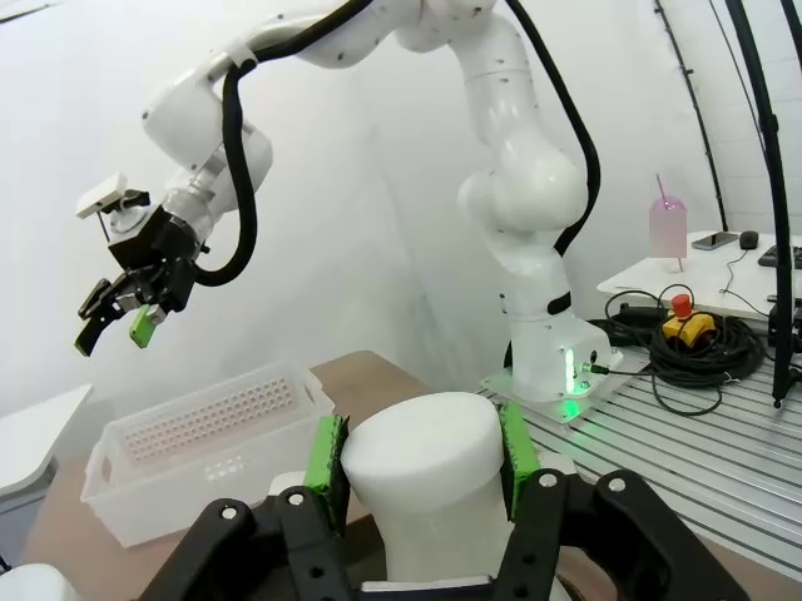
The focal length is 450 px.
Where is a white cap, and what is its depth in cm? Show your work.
Location: (407, 462)
Opposite edges: (349, 477), (500, 430)
Size in pixels = √((500 - 349)² + (477 - 430)²) = 158 px
Real size ≈ 4.7 cm
Depth = focal length × real size / size in pixels = 450 × 4.7 / 158 = 13.4 cm
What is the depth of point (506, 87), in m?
0.60
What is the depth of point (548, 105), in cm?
158.3
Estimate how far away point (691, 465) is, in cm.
47.3
